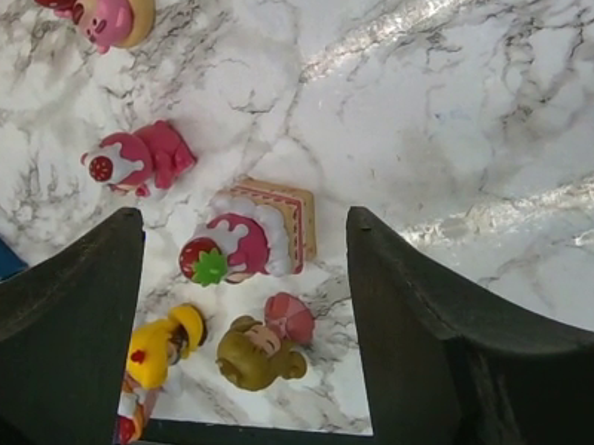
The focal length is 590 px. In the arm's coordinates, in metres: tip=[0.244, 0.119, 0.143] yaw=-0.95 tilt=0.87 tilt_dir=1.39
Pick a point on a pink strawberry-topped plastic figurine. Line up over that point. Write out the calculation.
Pink strawberry-topped plastic figurine: at (152, 155)
Where the gripper would land: (449, 121)
Offset right in the picture ≈ -0.161 m
Offset up in the picture ≈ -0.039 m
Picture right, in the arm's axes = (cos(yaw), sin(yaw)) = (cos(-0.95), sin(-0.95)) = (0.582, -0.813)
Picture up, in the arm's axes = (-sin(yaw), cos(yaw)) = (0.813, 0.582)
Move = offset right × picture right + offset up × picture up = -0.161 × (0.582, -0.813) + (-0.039) × (0.813, 0.582) = (-0.125, 0.108) m
Goal = tip + move = (0.244, 0.119) + (-0.125, 0.108) = (0.119, 0.227) m
Length of the move = √((-0.125)² + 0.108²) = 0.165 m
Lined up before the move (within 0.02 m)? 0.165 ≥ 0.02, so no
